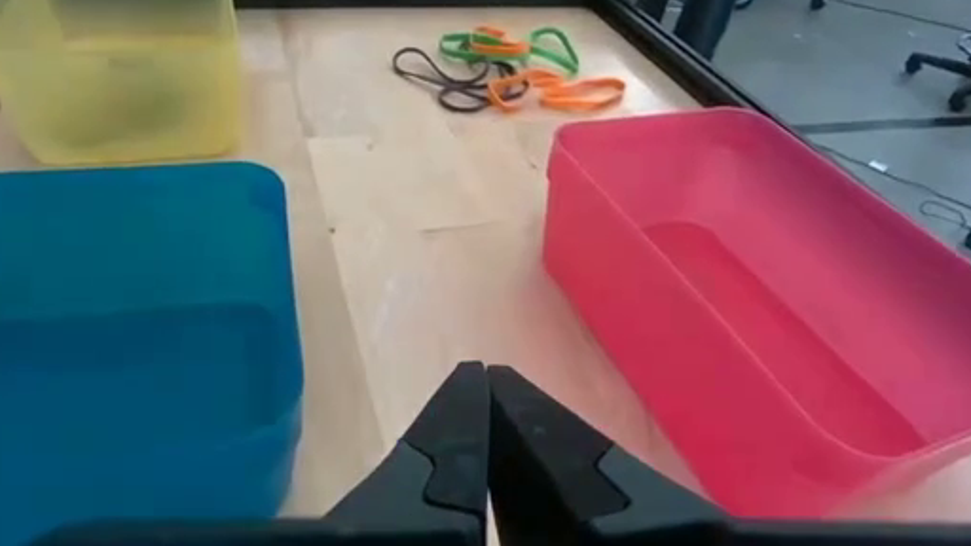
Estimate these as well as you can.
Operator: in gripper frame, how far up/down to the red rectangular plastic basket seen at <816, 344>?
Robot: Move the gripper 7.6 centimetres down.
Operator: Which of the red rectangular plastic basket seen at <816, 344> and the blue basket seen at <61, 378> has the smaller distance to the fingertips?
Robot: Pretty sure it's the blue basket.
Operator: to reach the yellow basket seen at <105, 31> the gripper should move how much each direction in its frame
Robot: 23.9 centimetres to the left, 7.1 centimetres up and 36.9 centimetres forward.
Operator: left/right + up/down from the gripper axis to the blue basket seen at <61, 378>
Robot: Go 15.4 centimetres to the left and 6.3 centimetres down.
